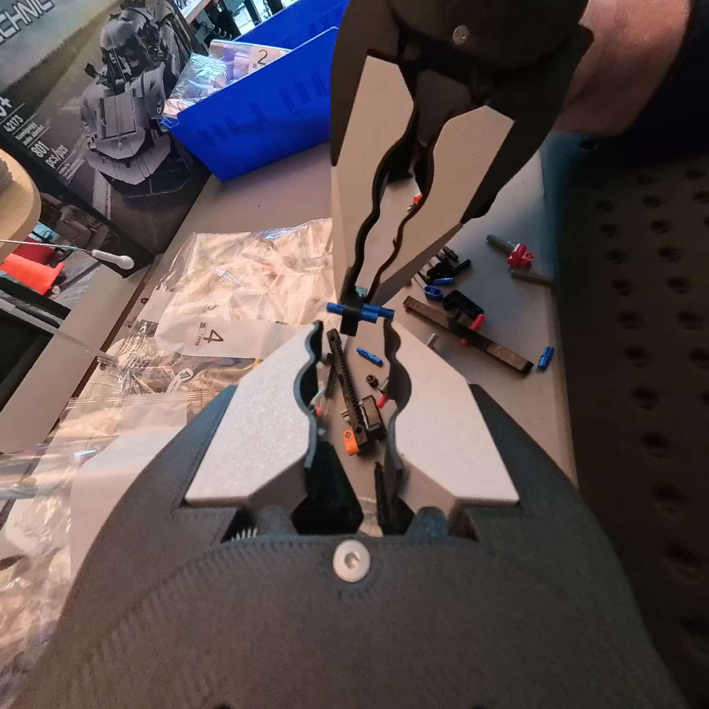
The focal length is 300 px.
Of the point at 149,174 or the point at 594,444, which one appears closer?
the point at 594,444

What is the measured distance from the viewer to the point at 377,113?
4.83 inches

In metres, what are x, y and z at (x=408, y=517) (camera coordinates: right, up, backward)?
(0.030, -0.093, -0.169)

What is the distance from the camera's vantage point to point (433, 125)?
14.1 cm

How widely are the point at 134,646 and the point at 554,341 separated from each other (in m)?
0.221

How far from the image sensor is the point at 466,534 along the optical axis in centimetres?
6.0

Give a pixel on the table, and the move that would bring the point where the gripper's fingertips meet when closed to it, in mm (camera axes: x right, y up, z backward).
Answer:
[264, 199], offset (-126, 202, -267)

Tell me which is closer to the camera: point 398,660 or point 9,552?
point 398,660

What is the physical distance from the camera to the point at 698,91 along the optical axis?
169 millimetres

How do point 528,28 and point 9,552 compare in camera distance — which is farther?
point 9,552

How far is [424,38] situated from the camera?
0.112m

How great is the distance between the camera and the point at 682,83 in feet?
0.553

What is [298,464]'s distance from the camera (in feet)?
0.227

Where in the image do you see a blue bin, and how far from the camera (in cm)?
(253, 115), 40.1 cm

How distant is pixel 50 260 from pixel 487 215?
12.914 ft

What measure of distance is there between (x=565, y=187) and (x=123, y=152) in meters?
0.536

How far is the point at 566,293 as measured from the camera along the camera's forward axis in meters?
0.183

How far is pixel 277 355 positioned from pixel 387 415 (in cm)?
12.0

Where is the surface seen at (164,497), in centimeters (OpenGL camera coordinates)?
(-4.0, -3.0, -6.2)
